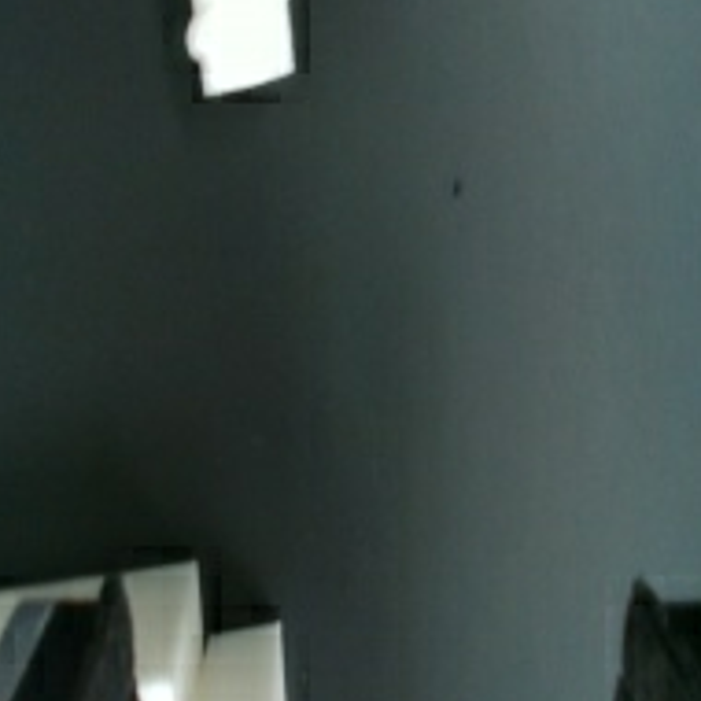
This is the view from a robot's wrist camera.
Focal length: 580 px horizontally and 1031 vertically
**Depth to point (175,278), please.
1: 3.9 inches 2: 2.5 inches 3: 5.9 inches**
3

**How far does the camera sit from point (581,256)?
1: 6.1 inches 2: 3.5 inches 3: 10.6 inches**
1

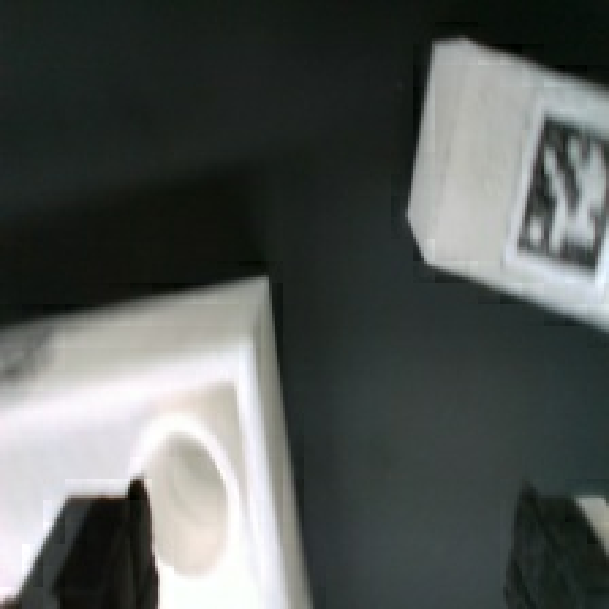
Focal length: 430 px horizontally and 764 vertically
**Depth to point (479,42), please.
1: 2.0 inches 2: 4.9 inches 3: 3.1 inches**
2

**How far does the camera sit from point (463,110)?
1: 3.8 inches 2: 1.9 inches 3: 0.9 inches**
1

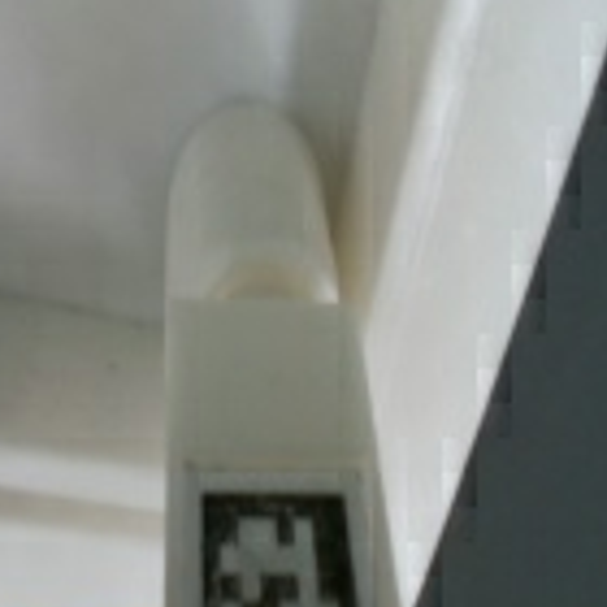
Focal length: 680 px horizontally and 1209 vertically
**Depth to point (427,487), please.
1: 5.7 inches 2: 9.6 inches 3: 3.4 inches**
1

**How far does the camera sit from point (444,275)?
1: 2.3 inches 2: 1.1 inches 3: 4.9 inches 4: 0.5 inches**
3

